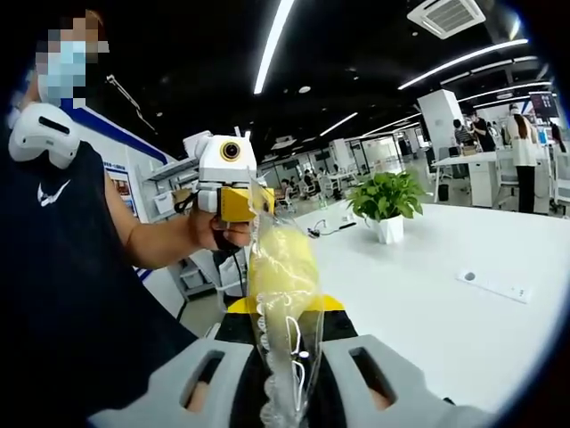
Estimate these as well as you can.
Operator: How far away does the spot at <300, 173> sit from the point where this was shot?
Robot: 564.0 centimetres.
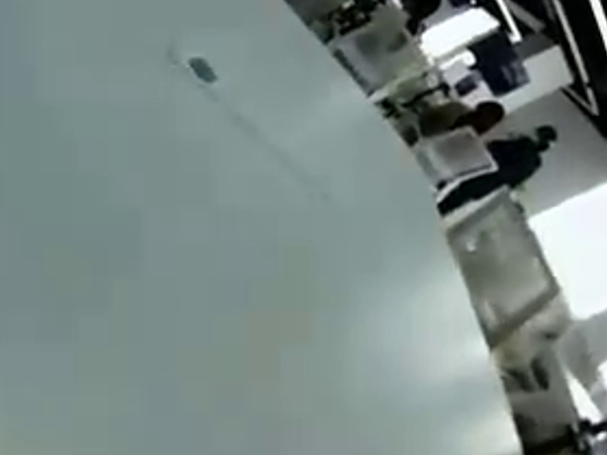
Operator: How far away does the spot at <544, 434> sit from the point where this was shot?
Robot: 169.0 centimetres.
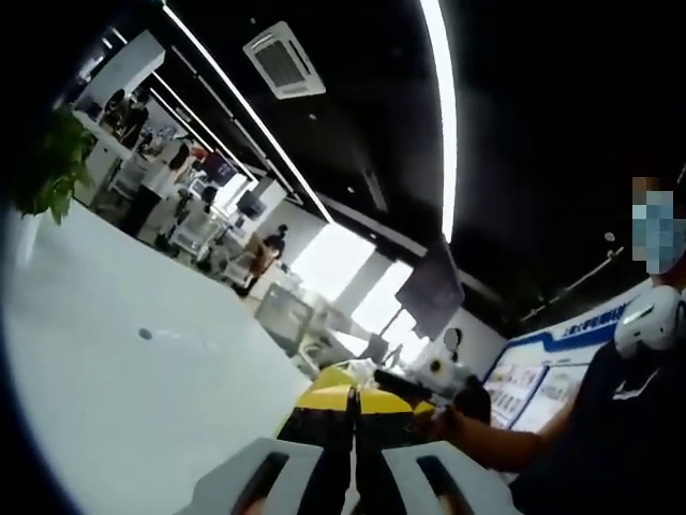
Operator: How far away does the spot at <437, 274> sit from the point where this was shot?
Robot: 101.4 centimetres.
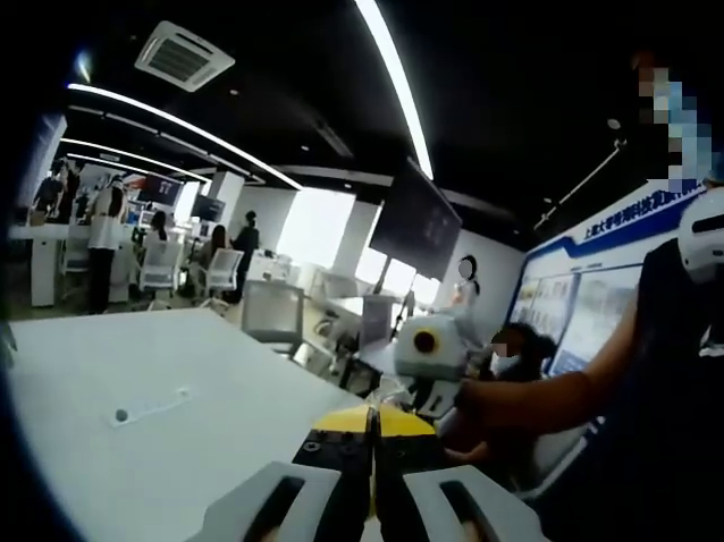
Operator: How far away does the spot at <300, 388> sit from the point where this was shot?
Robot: 71.5 centimetres.
